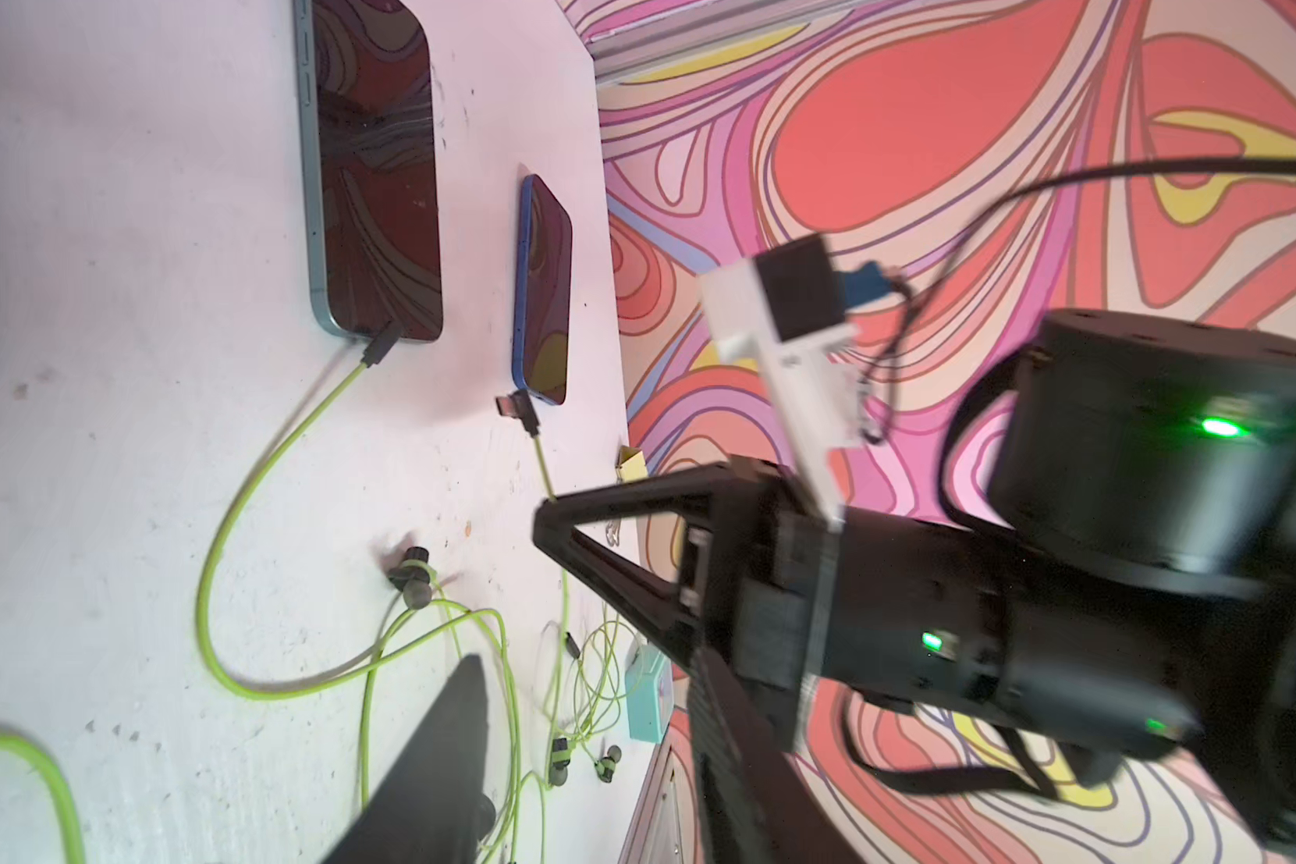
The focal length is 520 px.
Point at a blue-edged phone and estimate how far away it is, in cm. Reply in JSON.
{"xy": [548, 292], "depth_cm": 37.9}
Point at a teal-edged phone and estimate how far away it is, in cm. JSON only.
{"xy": [372, 139], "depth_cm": 22.0}
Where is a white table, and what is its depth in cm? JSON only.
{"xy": [102, 415], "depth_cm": 13.2}
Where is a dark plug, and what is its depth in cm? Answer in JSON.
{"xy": [383, 343], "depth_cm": 21.0}
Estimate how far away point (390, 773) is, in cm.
6.7
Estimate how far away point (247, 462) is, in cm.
16.6
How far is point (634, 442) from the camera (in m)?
0.631
